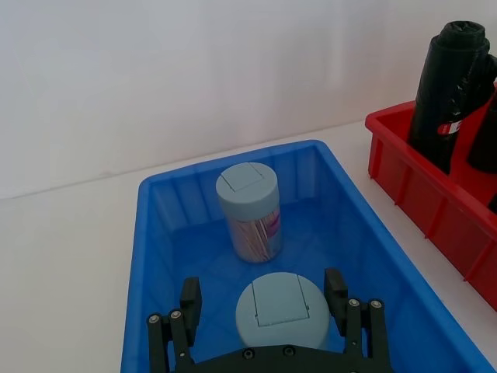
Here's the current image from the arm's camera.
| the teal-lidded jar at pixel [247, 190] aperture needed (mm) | 43 |
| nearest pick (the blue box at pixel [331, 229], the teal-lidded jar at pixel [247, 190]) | teal-lidded jar |
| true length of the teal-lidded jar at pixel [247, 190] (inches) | 3.4 |
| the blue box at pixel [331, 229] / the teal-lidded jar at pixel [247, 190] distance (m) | 0.104 |
